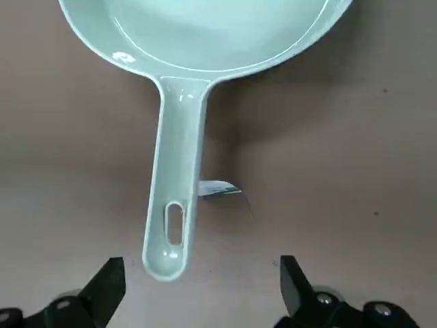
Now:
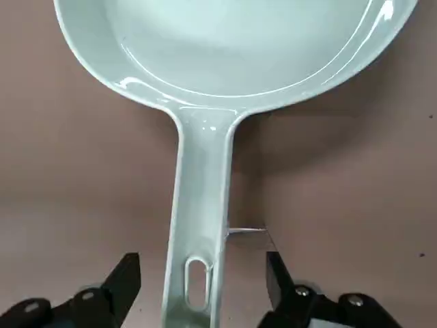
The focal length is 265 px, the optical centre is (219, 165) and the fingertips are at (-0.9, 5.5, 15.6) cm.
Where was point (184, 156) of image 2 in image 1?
[164, 118]
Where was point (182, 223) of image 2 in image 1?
[163, 176]
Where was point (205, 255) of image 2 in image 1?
[182, 200]
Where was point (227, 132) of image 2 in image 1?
[200, 95]
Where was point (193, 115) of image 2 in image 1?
[173, 83]
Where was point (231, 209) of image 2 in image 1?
[208, 169]
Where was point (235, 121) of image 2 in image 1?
[207, 87]
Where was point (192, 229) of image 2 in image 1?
[171, 182]
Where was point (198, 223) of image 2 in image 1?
[177, 177]
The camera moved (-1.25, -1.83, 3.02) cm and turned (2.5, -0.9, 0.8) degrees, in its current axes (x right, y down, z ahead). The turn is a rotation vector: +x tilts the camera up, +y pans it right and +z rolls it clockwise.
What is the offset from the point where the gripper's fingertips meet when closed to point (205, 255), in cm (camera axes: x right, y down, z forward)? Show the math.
In image 1: (182, 200)
Lens distortion: small
Without the rotation = (182, 200) rotated by (-2.5, 0.9, -0.8) degrees = (187, 212)
Parallax in y = 212 − 255 = -43 px
Pixels from centre = 212 − 165 = 47 px
Depth = (focal length × move down − pixels from centre × move ahead) ÷ parallax = (265 × (-1.83) − 47 × 3.02) ÷ (-43) = (-484.95 − 141.94) ÷ (-43) = -626.89 ÷ (-43) = 14.6 cm
Right of the camera = (x − centre x) × depth ÷ focal length = (205 − 219) × 14.6 ÷ 265 = -0.8 cm
Down from the camera = (y − centre y) × depth ÷ focal length = (255 − 165) × 14.6 ÷ 265 = 5.0 cm
Offset = (right, down, depth) − fingertips = (-0.8, 5.0, 14.6) − (-0.9, 5.5, 15.6) = (0.1, -0.5, -1.0) cm
Between the fingers? yes
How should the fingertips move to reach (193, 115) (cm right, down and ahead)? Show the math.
In image 1: (173, 83)
Lens distortion: small
Without the rotation = (173, 83) rotated by (-2.5, 0.9, -0.8) degrees = (177, 96)
Parallax in y = 96 − 115 = -19 px
Pixels from centre = 96 − 165 = -69 px
Depth = (focal length × move down − pixels from centre × move ahead) ÷ parallax = (265 × (-1.83) − (-69) × 3.02) ÷ (-19) = (-484.95 − (-208.38)) ÷ (-19) = -276.57 ÷ (-19) = 14.6 cm
Right of the camera = (x − centre x) × depth ÷ focal length = (193 − 219) × 14.6 ÷ 265 = -1.4 cm
Down from the camera = (y − centre y) × depth ÷ focal length = (115 − 165) × 14.6 ÷ 265 = -2.8 cm
Offset = (right, down, depth) − fingertips = (-1.4, -2.8, 14.6) − (-0.9, 5.5, 15.6) = (-0.5, -8.3, -1.0) cm
Between the fingers? no
